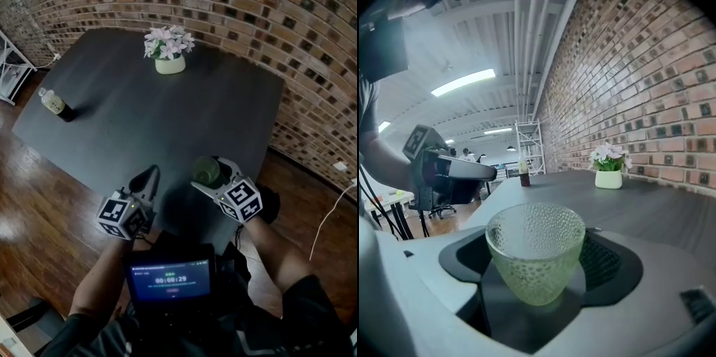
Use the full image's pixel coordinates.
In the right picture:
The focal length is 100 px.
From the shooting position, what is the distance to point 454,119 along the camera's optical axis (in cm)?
307.7

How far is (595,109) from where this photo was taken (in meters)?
0.660

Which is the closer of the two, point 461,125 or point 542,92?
point 542,92

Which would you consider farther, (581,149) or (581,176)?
(581,149)

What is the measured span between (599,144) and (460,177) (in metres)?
0.883

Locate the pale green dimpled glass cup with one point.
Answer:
(536, 237)

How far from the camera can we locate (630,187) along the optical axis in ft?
1.258

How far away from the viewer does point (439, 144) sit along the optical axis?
0.162 m

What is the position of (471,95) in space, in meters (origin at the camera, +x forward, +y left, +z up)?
(2.054, 1.768, 2.196)

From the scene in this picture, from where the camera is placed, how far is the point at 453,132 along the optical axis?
3813mm

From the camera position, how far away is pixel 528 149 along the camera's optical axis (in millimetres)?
3532

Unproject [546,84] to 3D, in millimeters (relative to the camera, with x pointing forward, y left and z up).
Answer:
(1486, -177, 1686)

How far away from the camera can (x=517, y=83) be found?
5.522 ft

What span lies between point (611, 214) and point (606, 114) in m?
0.689

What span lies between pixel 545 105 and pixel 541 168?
5.062 feet

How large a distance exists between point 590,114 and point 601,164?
570 mm

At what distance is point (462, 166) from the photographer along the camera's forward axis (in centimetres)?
14.8

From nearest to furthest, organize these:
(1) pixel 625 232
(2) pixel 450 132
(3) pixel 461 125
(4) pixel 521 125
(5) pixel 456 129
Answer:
(1) pixel 625 232
(4) pixel 521 125
(3) pixel 461 125
(5) pixel 456 129
(2) pixel 450 132
